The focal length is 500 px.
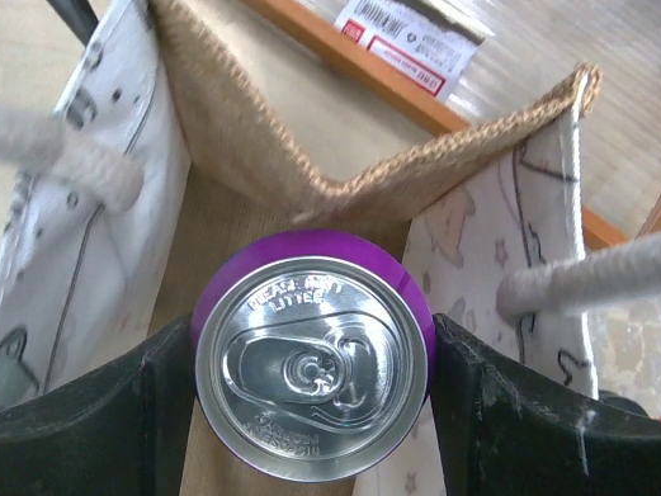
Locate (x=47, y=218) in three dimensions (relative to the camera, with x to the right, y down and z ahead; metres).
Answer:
(-0.060, -0.006, 0.104)

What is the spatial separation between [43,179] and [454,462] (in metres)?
0.109

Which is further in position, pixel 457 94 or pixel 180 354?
pixel 457 94

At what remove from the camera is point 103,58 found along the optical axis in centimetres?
10.7

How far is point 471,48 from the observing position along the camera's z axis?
0.257m

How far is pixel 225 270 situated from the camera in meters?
0.121

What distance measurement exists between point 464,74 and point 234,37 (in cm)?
12.7

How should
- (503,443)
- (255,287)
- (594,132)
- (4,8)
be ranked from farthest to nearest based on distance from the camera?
(594,132) → (4,8) → (255,287) → (503,443)

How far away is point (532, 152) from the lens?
5.11 inches

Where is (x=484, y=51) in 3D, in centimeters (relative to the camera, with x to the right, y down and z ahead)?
(8.5, -10.9, 28.3)

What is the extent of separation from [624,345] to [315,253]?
0.771 ft

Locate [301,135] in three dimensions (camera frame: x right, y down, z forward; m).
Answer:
(-0.016, -0.059, 0.265)

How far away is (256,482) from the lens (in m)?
0.238

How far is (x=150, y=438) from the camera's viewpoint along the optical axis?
0.096 m

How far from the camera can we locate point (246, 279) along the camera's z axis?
0.377ft

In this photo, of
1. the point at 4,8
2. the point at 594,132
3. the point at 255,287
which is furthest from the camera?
the point at 594,132

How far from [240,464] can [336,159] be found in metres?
0.163

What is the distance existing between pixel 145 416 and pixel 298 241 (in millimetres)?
53

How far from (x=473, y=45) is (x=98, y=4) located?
0.195 metres

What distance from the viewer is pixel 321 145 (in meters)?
0.266

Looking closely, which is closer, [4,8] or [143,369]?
[143,369]

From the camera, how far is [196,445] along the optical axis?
0.236m

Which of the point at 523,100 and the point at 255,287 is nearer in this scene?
the point at 255,287
